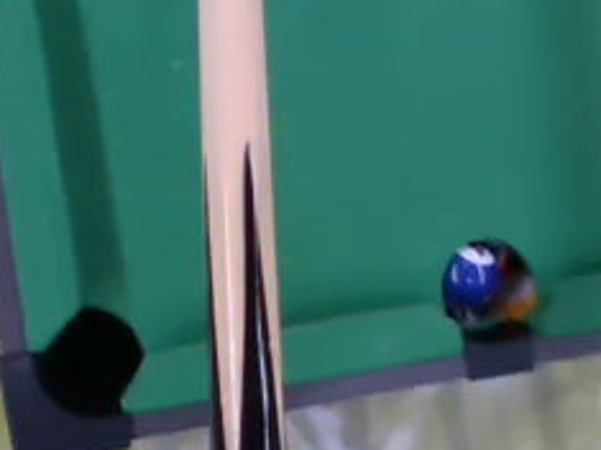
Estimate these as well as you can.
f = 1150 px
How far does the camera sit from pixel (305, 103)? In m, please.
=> Approx. 0.409 m.
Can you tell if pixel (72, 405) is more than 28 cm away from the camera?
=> Yes.
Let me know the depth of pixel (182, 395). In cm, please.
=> Approx. 38.8 cm.
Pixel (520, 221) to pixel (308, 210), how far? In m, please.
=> Approx. 0.078 m.
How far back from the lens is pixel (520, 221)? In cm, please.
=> Approx. 42.1 cm.
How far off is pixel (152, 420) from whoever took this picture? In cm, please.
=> Approx. 38.7 cm.
